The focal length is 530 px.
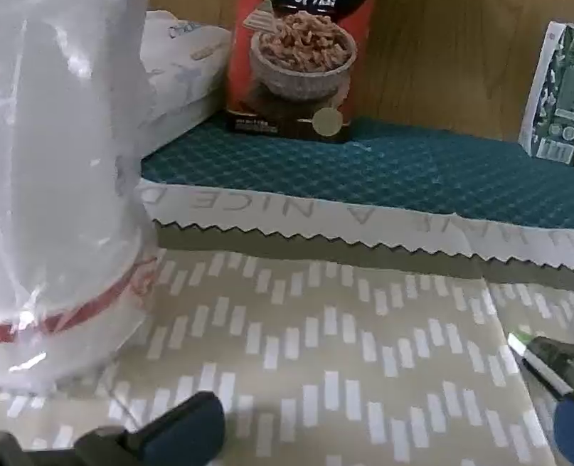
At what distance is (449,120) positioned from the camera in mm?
465

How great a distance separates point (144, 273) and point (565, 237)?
0.224m

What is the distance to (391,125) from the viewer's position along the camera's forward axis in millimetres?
423

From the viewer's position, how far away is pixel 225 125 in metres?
0.370

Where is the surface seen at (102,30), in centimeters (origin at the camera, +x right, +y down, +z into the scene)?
(-5.2, -5.5, 13.2)

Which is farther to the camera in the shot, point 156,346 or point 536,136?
point 536,136

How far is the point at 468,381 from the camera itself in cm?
17.4

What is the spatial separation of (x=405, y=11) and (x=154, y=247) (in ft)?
1.087

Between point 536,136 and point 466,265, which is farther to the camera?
point 536,136

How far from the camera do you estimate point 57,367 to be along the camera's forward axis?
15.2cm

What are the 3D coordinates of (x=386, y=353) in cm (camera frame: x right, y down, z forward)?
(3.5, 4.3, 18.4)

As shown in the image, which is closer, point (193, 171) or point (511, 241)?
point (511, 241)

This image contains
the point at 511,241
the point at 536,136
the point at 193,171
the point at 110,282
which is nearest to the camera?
the point at 110,282

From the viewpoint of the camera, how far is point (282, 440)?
0.149 m

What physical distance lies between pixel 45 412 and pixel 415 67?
15.94 inches

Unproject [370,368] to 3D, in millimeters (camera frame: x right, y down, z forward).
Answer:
(28, 47, 177)

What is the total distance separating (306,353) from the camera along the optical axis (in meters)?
0.182

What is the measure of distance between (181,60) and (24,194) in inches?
8.38

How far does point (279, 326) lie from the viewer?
0.633 ft

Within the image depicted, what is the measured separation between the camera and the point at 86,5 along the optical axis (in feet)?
0.407

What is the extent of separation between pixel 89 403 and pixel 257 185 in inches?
6.37

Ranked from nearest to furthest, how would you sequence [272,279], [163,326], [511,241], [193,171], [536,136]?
[163,326] < [272,279] < [511,241] < [193,171] < [536,136]

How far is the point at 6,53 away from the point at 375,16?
14.53 inches
